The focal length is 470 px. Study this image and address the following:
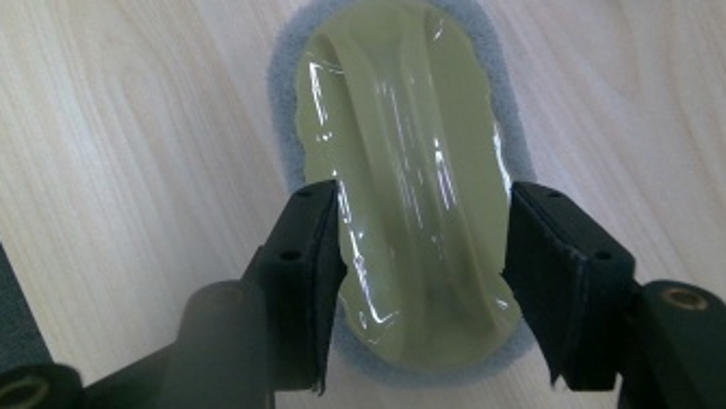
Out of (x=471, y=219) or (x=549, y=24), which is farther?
(x=549, y=24)

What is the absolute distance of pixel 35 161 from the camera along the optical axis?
186mm

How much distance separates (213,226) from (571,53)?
149 millimetres

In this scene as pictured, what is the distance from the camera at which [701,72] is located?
0.545ft

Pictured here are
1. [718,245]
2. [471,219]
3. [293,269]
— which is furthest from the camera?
[718,245]

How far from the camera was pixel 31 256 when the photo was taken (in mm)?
188

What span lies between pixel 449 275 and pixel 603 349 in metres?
0.058

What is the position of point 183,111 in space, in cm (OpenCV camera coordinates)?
(-6.8, -3.6, 18.1)

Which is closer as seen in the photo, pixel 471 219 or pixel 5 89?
pixel 471 219

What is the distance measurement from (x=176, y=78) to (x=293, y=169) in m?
0.057

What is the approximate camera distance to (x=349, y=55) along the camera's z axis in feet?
0.416

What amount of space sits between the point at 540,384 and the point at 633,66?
12.4 cm

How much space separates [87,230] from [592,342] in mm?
182

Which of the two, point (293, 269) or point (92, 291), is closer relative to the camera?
point (293, 269)

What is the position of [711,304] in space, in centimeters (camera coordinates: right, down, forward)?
(4.9, 1.4, 6.4)

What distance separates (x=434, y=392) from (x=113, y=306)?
128 millimetres

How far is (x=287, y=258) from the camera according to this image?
0.251 ft

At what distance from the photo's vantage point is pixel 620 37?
0.551 feet

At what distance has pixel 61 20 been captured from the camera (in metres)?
0.183

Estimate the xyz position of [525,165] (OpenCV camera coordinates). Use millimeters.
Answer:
(59, -14, 169)

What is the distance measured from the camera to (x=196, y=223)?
0.599 ft

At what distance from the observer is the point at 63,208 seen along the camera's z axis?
18.6cm

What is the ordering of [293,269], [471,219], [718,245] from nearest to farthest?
[293,269], [471,219], [718,245]
